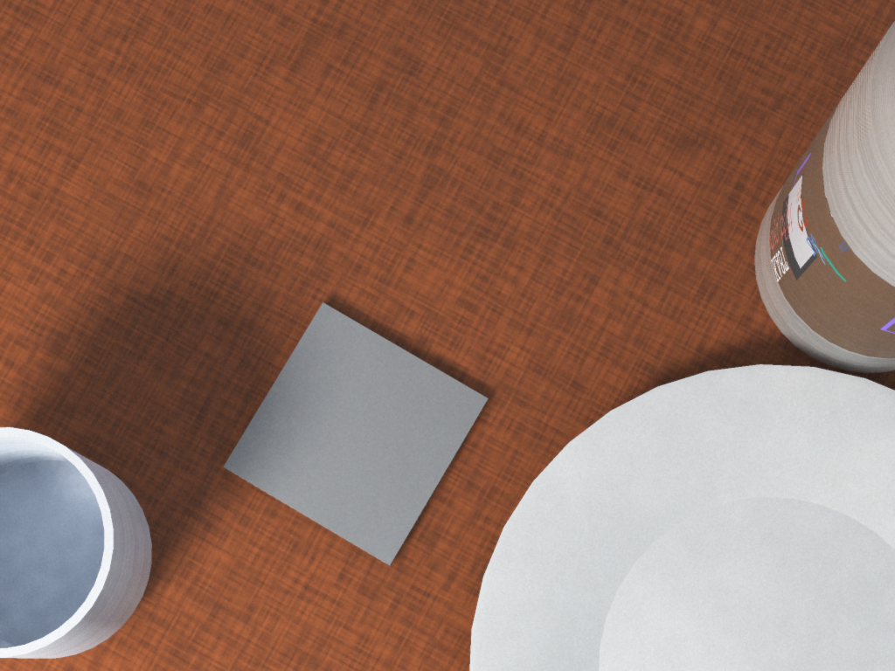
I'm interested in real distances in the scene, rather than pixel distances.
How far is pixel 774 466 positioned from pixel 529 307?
0.371 ft

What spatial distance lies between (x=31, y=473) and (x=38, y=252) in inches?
3.44

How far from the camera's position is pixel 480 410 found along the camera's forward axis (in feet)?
2.643

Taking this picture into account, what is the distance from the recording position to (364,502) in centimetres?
80.0

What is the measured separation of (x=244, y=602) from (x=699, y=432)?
0.611ft

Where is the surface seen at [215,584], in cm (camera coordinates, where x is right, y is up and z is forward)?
(-8.9, -9.6, 80.1)

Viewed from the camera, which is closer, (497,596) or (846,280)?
(846,280)

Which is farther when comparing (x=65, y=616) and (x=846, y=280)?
(x=65, y=616)

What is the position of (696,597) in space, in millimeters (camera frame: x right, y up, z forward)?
(95, -100, 795)

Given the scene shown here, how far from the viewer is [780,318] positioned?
803mm

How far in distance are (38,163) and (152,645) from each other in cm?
19.5

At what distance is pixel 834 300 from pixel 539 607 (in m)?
0.165

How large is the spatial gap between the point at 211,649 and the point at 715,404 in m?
0.214

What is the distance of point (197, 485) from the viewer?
0.807 metres

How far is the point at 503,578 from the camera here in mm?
782

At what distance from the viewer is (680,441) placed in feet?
2.608

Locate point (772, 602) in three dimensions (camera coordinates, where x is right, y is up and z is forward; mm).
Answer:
(124, -102, 794)

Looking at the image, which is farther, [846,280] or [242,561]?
[242,561]

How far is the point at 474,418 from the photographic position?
2.641 feet

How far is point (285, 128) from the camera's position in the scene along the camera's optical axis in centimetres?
82.9

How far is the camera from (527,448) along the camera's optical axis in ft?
2.651
